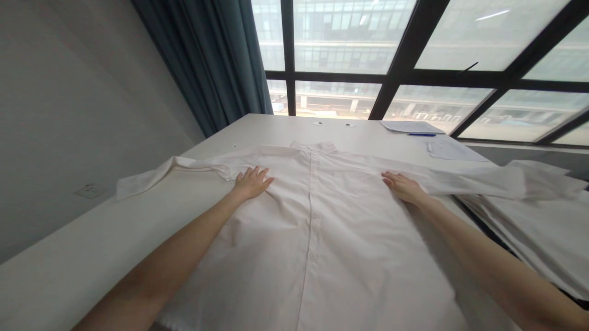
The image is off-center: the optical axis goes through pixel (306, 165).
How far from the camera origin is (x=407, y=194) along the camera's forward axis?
0.363 meters

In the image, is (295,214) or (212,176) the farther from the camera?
(212,176)

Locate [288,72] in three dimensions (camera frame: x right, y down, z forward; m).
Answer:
(-0.138, -0.975, 1.131)

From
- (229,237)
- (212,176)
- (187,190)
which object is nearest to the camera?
(229,237)

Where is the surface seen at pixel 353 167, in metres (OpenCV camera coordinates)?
(0.165, 0.010, 0.503)

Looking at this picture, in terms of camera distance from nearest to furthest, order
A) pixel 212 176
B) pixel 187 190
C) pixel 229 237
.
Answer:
1. pixel 229 237
2. pixel 187 190
3. pixel 212 176

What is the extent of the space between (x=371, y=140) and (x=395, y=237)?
0.545 metres

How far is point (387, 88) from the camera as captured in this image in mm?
1134

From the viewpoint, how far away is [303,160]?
51.9 cm

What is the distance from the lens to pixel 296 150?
0.568 metres

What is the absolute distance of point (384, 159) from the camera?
561 mm

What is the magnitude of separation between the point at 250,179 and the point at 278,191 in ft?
0.309

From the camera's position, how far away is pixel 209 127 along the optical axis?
1.280m

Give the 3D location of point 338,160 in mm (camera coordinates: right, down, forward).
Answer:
(119, -22, 531)

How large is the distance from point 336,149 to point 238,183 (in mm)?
409

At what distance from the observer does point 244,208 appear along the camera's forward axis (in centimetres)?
34.4

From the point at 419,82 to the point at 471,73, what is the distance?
1.105 ft

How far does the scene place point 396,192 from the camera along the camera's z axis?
39.1 centimetres

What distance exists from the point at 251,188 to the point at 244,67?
1169 mm

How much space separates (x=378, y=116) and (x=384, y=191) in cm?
121.2

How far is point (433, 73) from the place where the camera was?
1.046 m
